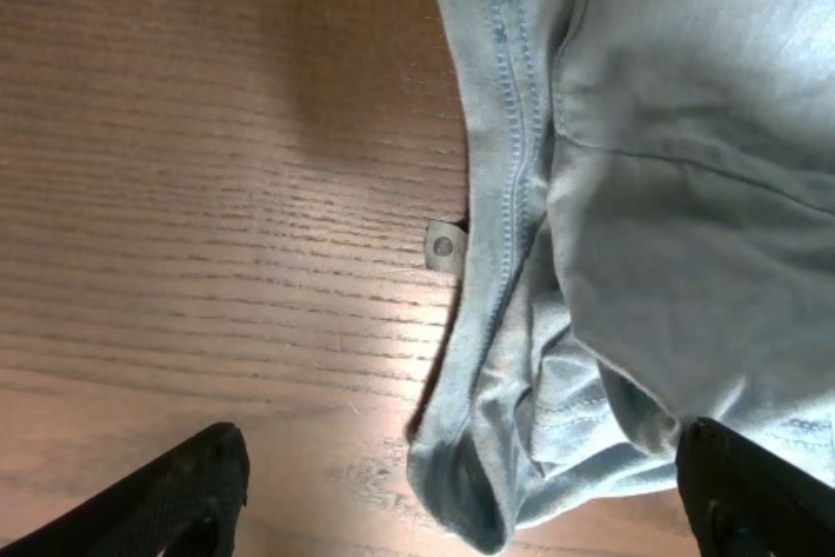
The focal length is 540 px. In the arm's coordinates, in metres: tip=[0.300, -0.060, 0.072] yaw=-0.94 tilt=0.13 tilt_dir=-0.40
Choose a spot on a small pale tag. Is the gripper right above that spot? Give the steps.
Small pale tag: pixel (447, 239)
Going straight down, the gripper lands at: (433, 262)
Offset right in the picture ≈ 0.005 m
Offset up in the picture ≈ 0.008 m
Picture right, in the arm's axes = (cos(yaw), sin(yaw)) = (cos(-0.94), sin(-0.94)) = (0.590, -0.808)
Picture up, in the arm's axes = (-sin(yaw), cos(yaw)) = (0.808, 0.590)
Move = offset right × picture right + offset up × picture up = 0.005 × (0.590, -0.808) + 0.008 × (0.808, 0.590) = (0.009, 0.001) m
Goal = tip + move = (0.300, -0.060) + (0.009, 0.001) = (0.309, -0.059) m
Distance to move = √(0.009² + 0.001²) = 0.009 m
Lined up (within 0.02 m)? 0.009 < 0.02, so yes
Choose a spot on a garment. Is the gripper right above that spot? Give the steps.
Garment: pixel (729, 107)
Going straight down, the gripper lands at: (433, 262)
Offset right in the picture ≈ 0.086 m
Offset up in the picture ≈ 0.048 m
Picture right, in the arm's axes = (cos(yaw), sin(yaw)) = (cos(-0.94), sin(-0.94)) = (0.590, -0.808)
Picture up, in the arm's axes = (-sin(yaw), cos(yaw)) = (0.808, 0.590)
Move = offset right × picture right + offset up × picture up = 0.086 × (0.590, -0.808) + 0.048 × (0.808, 0.590) = (0.090, -0.041) m
Goal = tip + move = (0.300, -0.060) + (0.090, -0.041) = (0.390, -0.101) m
Distance to move = √(0.090² + (-0.041)²) = 0.099 m
Lined up (within 0.02 m)? 0.099 ≥ 0.02, so no
